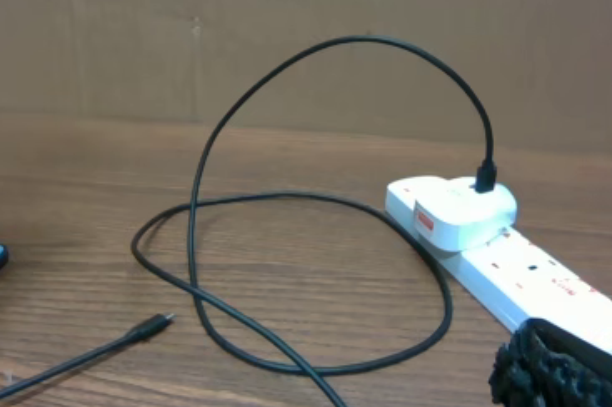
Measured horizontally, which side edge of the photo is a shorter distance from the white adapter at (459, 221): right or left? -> Right.
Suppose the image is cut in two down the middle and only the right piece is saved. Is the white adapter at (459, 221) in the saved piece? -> Yes.
